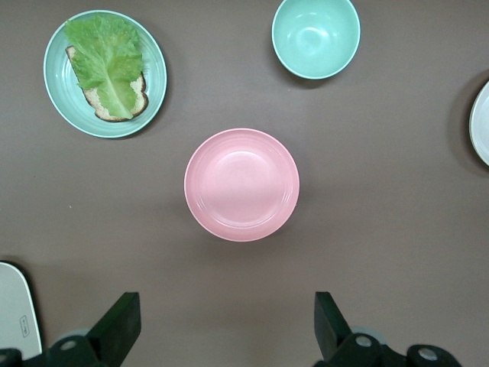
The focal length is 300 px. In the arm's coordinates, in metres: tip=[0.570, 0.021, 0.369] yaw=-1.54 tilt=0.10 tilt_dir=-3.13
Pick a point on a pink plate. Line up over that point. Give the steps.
Pink plate: at (241, 176)
Spot straight below the gripper: (241, 183)
Gap right in the picture ≈ 0.000 m
Gap up in the picture ≈ 0.013 m
Picture right, in the arm's axes = (cos(yaw), sin(yaw)) = (cos(-1.54), sin(-1.54)) = (0.031, -1.000)
Picture up, in the arm's axes = (-sin(yaw), cos(yaw)) = (1.000, 0.031)
Move = gap right × picture right + gap up × picture up = 0.000 × (0.031, -1.000) + 0.013 × (1.000, 0.031) = (0.013, 0.000) m
Target = tip + move = (0.570, 0.021) + (0.013, 0.000) = (0.583, 0.021) m
Length of the move = √(0.013² + 0.000²) = 0.013 m
Lined up already (within 0.02 m)? 0.013 < 0.02, so yes
